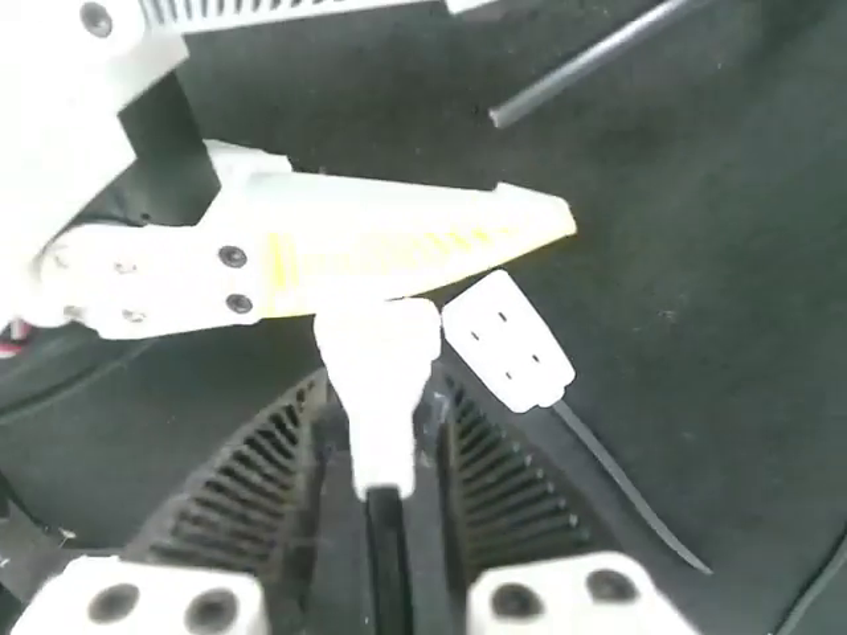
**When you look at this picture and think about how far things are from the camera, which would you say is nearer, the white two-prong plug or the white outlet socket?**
The white two-prong plug.

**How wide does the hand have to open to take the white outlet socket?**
About 3.1 cm.

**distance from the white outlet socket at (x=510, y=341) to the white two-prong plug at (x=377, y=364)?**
About 11.0 cm.

